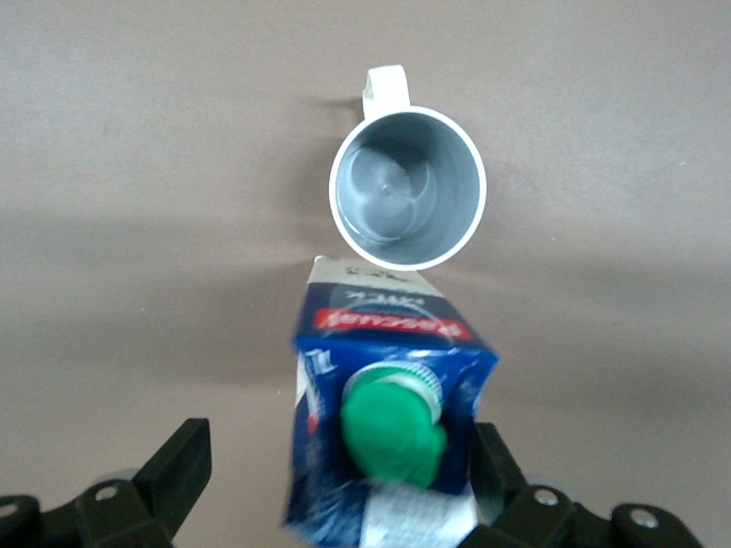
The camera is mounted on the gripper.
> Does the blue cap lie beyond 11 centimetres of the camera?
I don't see the blue cap anywhere in the frame.
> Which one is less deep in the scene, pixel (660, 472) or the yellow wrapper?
This photo doesn't show any yellow wrapper.
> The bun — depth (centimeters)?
I'd need a view that shows the bun, and this one doesn't.
